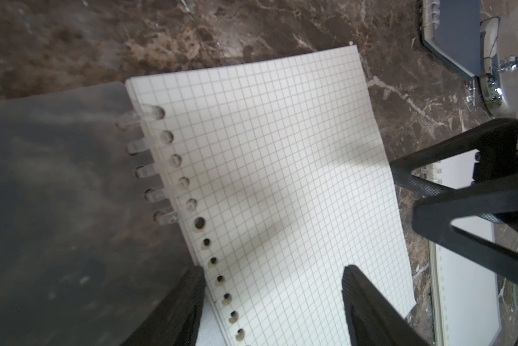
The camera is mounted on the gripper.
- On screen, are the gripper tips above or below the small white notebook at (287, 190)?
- below
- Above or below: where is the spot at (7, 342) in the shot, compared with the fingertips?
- below
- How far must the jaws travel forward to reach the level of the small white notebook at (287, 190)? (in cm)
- 4 centimetres
